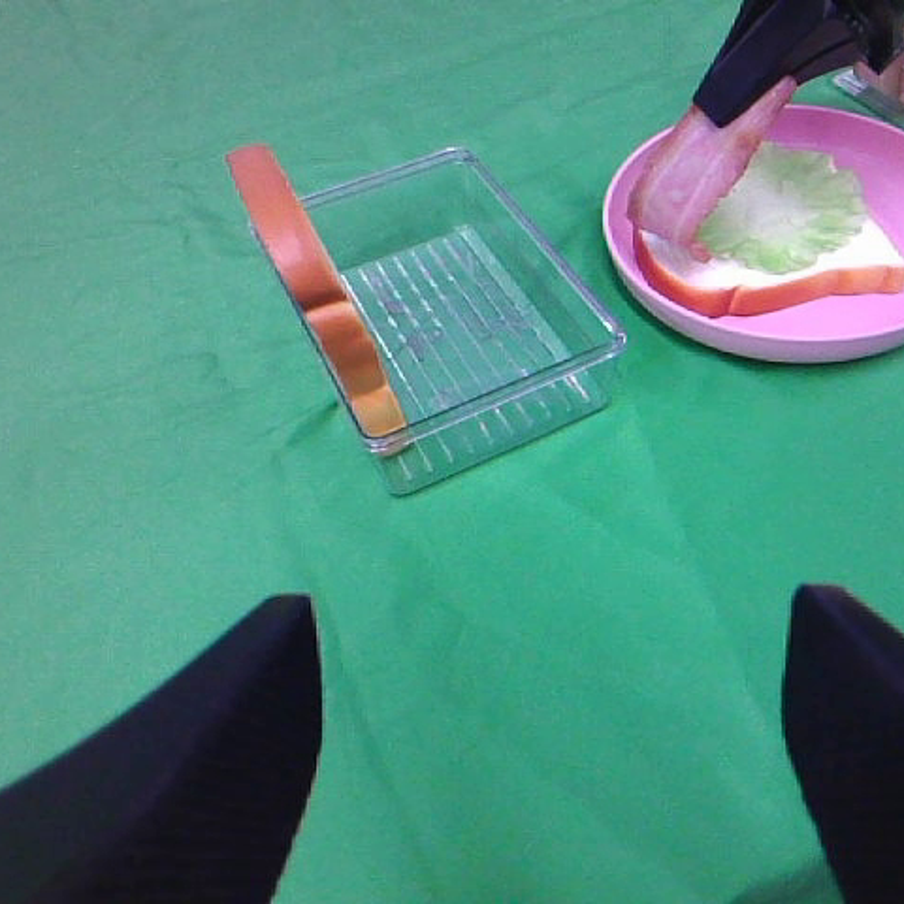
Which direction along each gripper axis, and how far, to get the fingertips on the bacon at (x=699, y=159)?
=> Roughly 8.0 cm right, 2.5 cm up and 37.2 cm forward.
